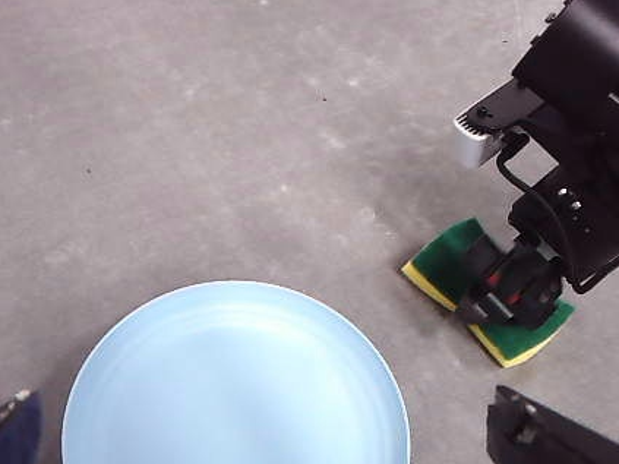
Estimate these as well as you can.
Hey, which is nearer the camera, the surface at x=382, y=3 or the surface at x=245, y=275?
the surface at x=245, y=275
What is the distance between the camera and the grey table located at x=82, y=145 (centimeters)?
54.1 centimeters
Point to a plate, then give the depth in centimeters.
x=237, y=444, 38.7 centimeters
